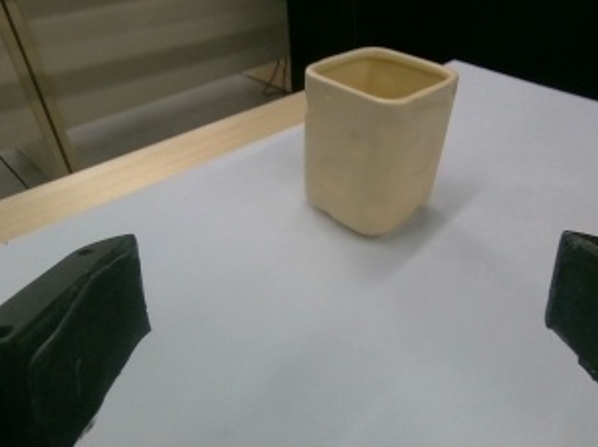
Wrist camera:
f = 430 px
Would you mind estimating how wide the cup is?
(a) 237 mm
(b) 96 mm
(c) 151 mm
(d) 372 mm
(b) 96 mm
